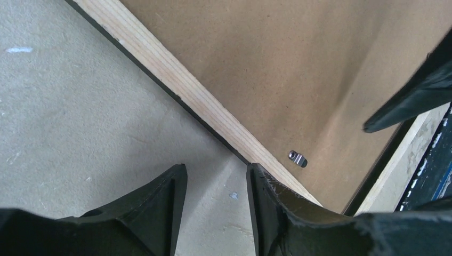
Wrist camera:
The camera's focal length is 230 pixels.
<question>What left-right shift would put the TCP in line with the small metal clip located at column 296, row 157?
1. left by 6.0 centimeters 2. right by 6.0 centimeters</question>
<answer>2</answer>
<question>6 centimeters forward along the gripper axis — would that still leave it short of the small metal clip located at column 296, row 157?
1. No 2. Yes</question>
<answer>1</answer>
